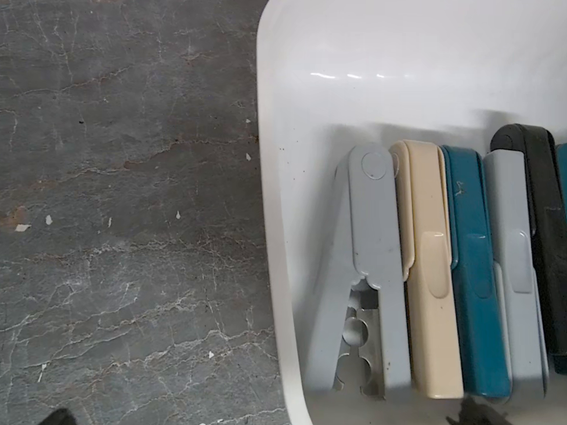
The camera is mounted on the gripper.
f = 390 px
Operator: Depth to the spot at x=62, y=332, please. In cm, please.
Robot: 20.8 cm
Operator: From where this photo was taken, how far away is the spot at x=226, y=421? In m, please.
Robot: 0.213 m
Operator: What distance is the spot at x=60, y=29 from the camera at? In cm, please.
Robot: 25.3 cm
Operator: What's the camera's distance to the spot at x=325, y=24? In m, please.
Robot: 0.240 m
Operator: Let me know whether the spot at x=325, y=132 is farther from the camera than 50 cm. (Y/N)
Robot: N
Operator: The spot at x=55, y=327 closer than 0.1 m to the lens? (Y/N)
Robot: N
